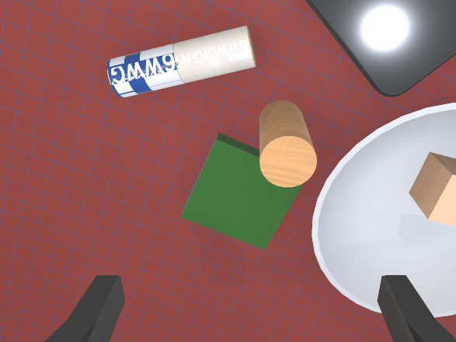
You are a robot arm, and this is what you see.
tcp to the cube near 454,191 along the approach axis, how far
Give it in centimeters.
4.3 centimeters
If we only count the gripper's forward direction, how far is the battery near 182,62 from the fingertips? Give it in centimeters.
5.7 centimeters
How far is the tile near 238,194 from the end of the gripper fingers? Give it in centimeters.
6.5 centimeters
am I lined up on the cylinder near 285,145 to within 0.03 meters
no
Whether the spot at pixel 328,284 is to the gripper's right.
yes
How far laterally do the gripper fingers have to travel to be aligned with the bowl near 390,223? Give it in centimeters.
right 7.9 centimeters
